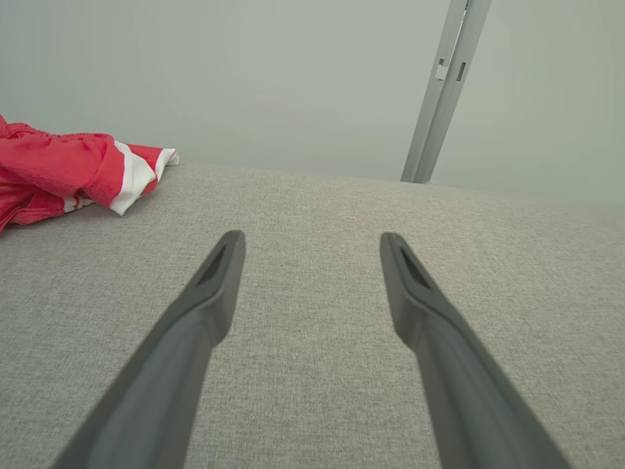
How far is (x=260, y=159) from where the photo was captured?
0.744 metres

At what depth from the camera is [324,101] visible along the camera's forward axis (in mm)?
684

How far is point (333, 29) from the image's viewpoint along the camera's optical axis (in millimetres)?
613

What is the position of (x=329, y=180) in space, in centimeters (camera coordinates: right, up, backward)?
(2.2, 7.1, -44.2)

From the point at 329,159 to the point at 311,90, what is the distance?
0.152 meters

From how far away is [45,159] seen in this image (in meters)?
0.263

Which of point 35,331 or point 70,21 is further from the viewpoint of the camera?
point 70,21

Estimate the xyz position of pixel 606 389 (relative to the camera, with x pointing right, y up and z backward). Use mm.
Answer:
(191, -101, -222)

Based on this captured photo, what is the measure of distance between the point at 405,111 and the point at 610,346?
22.24 inches

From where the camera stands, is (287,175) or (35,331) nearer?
(35,331)

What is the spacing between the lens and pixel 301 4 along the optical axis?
588 mm

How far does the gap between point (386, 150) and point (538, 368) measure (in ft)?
1.924

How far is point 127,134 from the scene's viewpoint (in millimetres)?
697

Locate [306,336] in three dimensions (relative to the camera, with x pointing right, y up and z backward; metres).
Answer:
(-0.004, -0.067, -0.224)

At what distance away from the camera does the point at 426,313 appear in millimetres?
78

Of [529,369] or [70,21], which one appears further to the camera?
[70,21]

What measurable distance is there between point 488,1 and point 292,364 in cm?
72.2

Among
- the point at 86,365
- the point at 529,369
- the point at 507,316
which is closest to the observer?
the point at 86,365

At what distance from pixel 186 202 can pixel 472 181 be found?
69.0cm

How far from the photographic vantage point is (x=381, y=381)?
206 millimetres

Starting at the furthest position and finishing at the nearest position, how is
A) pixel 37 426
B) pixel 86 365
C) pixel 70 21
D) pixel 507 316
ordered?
pixel 70 21
pixel 507 316
pixel 86 365
pixel 37 426

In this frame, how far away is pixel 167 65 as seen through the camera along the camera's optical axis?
2.066 feet

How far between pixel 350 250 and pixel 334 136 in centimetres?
47.7
